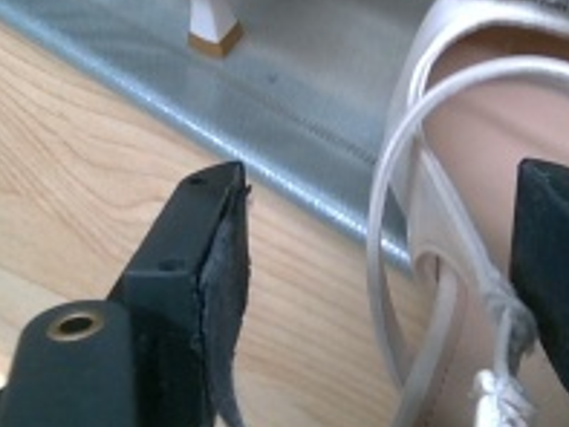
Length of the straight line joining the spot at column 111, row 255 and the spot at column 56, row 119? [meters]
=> 0.060m
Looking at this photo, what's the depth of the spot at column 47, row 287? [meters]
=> 0.196m
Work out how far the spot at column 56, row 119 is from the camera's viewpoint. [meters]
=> 0.226m
